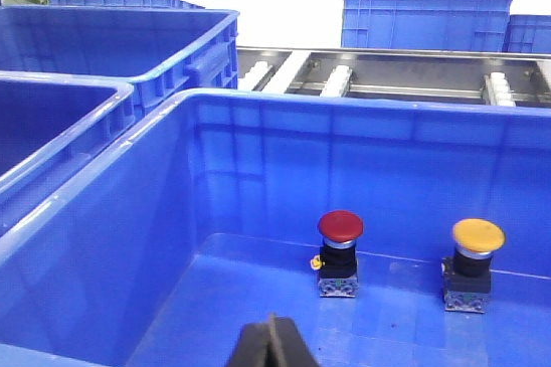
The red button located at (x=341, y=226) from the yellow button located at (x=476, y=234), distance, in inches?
4.0 inches
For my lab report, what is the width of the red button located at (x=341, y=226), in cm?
3.6 centimeters
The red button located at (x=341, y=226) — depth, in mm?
402 millimeters
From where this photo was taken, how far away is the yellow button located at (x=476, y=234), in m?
0.382 meters
